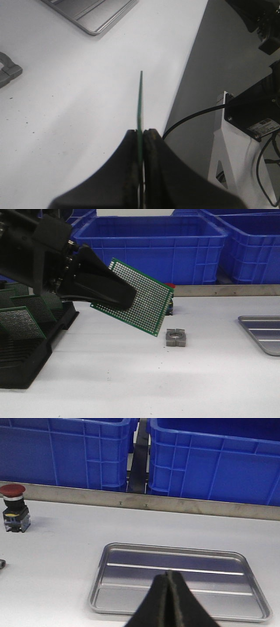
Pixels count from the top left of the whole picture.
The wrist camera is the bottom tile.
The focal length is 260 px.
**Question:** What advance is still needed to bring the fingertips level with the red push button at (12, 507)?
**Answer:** Something like 31.4 cm.

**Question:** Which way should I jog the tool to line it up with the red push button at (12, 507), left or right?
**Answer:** The red push button at (12, 507)? left.

